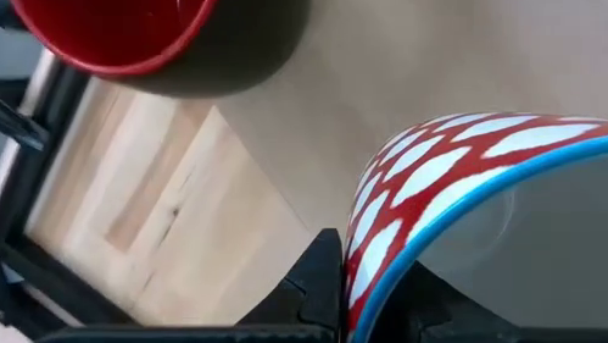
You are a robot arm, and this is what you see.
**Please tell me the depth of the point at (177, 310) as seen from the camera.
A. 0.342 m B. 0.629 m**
A. 0.342 m

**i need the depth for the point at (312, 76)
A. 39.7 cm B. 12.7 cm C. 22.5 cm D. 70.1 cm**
C. 22.5 cm

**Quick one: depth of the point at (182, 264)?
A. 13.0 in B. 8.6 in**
A. 13.0 in

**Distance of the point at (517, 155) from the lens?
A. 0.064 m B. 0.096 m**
A. 0.064 m

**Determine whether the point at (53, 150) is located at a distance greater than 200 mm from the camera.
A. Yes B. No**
A. Yes

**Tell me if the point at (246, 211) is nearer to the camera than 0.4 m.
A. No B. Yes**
B. Yes

